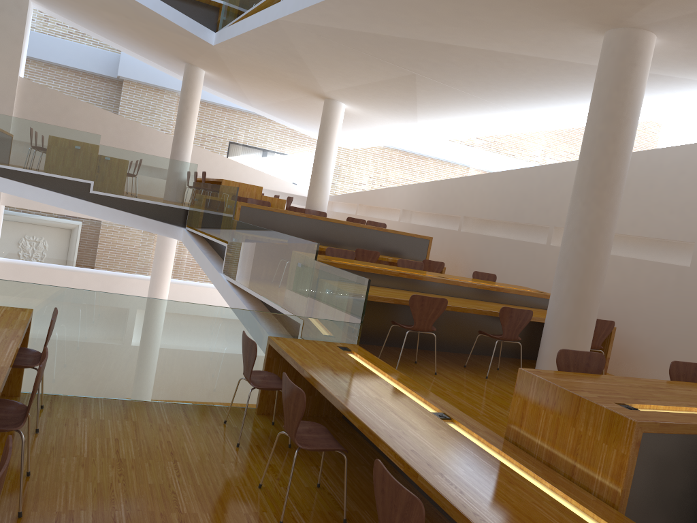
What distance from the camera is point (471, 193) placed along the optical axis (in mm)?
10158

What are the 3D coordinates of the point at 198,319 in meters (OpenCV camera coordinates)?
(-1.12, 0.44, 4.51)

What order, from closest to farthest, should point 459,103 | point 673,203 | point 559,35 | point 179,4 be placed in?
point 559,35 < point 673,203 < point 459,103 < point 179,4

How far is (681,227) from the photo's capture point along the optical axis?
6507mm

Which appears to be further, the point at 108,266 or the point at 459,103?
the point at 108,266

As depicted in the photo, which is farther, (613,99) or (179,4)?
(179,4)

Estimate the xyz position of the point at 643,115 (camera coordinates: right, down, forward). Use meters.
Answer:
(3.58, -1.77, 7.32)

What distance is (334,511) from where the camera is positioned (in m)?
3.32

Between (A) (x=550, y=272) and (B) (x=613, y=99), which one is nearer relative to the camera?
(B) (x=613, y=99)

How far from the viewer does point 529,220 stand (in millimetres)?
8729

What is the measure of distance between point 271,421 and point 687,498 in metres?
2.78

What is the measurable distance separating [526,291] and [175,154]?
8647 mm

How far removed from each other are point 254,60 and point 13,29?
618cm

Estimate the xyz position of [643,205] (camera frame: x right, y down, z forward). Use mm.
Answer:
(3418, -650, 6991)

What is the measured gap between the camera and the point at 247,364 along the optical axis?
13.3 feet

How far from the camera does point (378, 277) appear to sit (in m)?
6.19

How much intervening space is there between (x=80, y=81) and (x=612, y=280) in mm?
12223

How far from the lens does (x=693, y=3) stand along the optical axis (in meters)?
4.45

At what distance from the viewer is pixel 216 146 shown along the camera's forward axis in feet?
50.0

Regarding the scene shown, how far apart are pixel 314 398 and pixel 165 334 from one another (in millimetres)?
1263

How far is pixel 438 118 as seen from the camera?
10.6m

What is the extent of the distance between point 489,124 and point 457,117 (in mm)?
560

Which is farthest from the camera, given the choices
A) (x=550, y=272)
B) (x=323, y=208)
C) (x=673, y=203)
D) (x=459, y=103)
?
(x=323, y=208)
